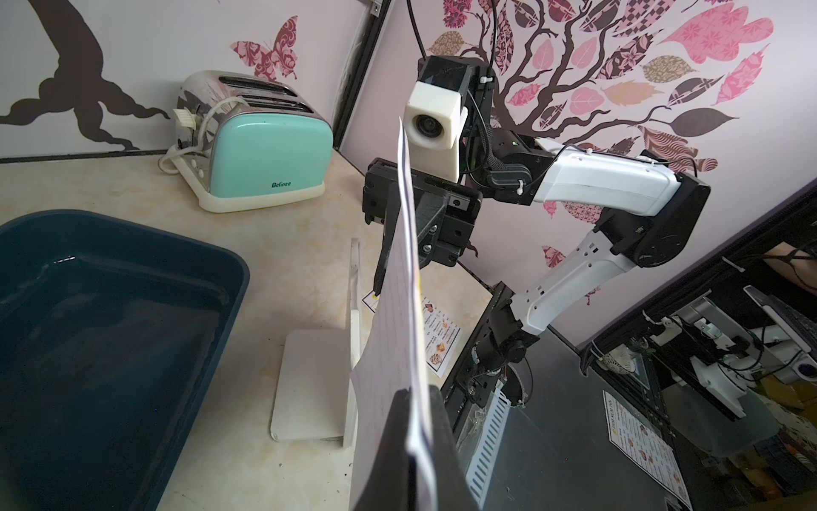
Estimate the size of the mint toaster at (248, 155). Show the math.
Real size: about 25.2 cm
Endpoints: (241, 210), (260, 79)
Size in the image = sqrt((260 - 241)^2 + (210 - 79)^2) = 132 px
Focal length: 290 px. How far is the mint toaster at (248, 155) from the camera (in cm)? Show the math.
Distance from the camera = focal length * real size / size in the image = 290 * 25.2 / 132 = 55.4 cm
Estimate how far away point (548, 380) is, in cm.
68.0
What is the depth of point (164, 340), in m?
0.37
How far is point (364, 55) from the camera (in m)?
0.87
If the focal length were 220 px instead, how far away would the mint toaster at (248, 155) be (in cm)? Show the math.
Distance from the camera = focal length * real size / size in the image = 220 * 25.2 / 132 = 42.0 cm
